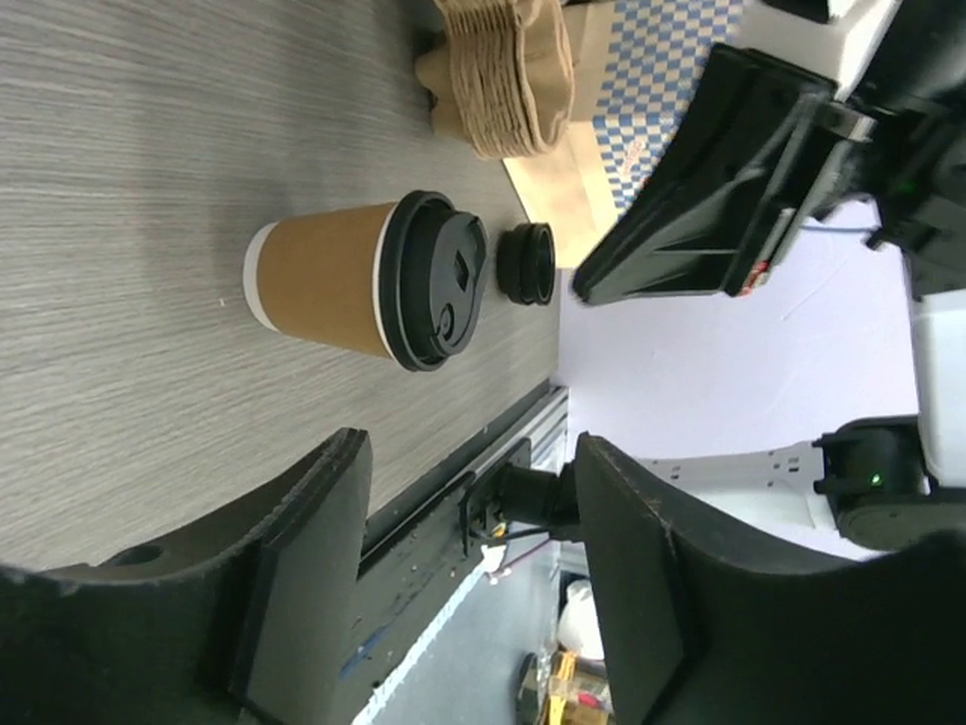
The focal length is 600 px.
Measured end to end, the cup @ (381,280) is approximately 12.2 centimeters.
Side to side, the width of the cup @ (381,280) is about 7.1 centimeters.
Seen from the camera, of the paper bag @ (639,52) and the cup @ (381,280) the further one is the paper bag.
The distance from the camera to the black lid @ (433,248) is 26.7 centimeters.
